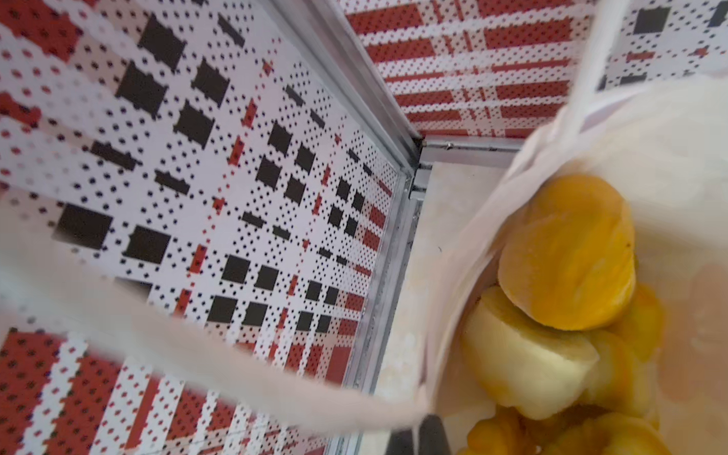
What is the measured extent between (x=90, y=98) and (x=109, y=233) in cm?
6.9

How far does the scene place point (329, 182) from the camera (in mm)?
384

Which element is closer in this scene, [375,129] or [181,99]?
[181,99]

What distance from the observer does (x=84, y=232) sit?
0.710ft

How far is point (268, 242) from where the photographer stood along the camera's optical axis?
326 mm

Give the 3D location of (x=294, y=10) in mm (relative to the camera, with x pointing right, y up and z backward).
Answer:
(-51, 158, -289)

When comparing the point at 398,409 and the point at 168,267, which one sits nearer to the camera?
the point at 398,409

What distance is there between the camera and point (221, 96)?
0.27 metres

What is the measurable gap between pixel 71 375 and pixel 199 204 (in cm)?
11.6

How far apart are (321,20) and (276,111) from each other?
0.263 ft

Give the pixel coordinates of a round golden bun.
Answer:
(567, 252)

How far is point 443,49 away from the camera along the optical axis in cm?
31.4

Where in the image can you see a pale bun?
(524, 358)

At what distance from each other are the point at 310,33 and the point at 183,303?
22.2 centimetres

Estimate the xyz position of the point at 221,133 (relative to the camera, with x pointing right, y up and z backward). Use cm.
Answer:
(-10.2, 6.4, -27.7)

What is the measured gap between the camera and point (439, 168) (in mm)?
422

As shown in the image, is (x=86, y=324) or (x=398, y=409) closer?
(x=398, y=409)

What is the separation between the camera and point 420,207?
431 mm

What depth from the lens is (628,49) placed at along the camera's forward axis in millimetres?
250
